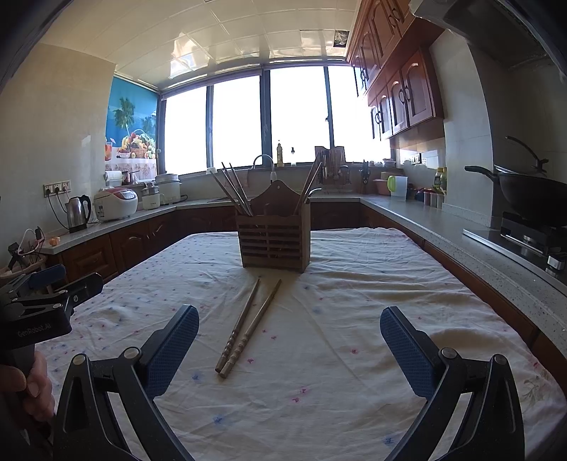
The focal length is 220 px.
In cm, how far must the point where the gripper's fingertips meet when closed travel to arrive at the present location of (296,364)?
12.2

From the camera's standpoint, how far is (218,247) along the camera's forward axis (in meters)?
0.631

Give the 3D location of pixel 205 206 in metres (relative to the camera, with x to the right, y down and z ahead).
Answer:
(-0.631, -0.282, 1.574)

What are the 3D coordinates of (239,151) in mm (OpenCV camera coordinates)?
(-529, -991, 2164)

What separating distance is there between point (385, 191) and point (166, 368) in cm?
189.9

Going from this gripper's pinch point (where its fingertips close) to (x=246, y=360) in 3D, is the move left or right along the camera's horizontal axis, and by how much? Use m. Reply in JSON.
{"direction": "left", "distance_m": 0.048}

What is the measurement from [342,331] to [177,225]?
1718 mm

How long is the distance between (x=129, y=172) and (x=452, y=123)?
2448 millimetres

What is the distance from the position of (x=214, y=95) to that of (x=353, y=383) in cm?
275.5

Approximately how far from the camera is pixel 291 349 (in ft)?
0.762

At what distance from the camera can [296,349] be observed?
23.1cm

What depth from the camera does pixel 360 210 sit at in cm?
142.1

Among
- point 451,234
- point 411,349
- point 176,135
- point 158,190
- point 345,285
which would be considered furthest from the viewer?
point 176,135

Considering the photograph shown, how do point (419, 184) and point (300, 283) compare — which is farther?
point (419, 184)

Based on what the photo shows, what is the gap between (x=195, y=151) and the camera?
219.1cm

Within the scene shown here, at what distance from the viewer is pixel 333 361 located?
208 mm

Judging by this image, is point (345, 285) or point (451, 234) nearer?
point (345, 285)

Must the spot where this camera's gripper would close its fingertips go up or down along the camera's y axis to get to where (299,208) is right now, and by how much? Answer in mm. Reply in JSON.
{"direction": "up", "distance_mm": 105}

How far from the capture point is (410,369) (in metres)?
0.070

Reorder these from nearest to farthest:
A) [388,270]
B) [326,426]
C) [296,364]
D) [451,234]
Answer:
[326,426], [296,364], [388,270], [451,234]

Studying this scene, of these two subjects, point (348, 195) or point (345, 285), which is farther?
point (348, 195)

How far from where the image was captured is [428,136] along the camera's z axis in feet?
3.712

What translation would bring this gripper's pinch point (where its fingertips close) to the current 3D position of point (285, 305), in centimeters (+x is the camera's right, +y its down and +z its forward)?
(-0.5, 5.9, 19.7)

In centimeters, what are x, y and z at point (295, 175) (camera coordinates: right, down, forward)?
(7.0, -63.4, 195.8)

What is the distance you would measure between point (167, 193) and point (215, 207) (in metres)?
0.686

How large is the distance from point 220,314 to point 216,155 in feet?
7.527

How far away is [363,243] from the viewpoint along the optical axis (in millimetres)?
598
